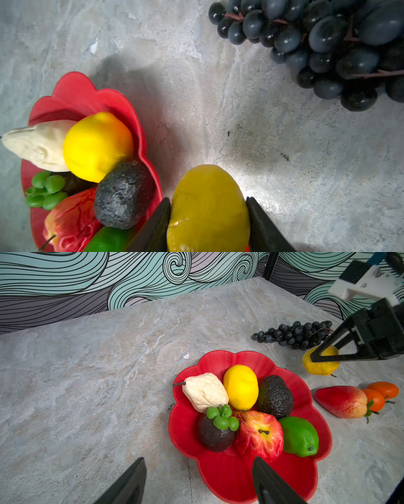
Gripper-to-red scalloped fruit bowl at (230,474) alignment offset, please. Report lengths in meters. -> right: 0.045 m and down: 0.112 m
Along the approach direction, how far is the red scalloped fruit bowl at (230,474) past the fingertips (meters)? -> 0.062 m
